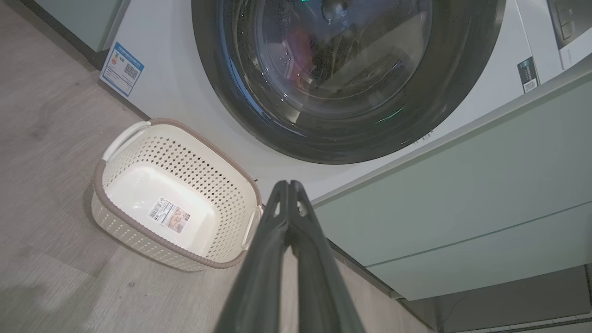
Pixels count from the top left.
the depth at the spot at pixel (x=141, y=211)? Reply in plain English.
The camera is 47.3 centimetres from the spot at pixel (x=141, y=211).
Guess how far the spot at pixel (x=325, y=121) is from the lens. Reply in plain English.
Somewhere near 49.1 centimetres.
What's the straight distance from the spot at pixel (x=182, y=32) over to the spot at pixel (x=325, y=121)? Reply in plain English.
Best guess: 32.5 centimetres.
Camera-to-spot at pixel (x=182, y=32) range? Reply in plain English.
Its depth is about 41.6 centimetres.
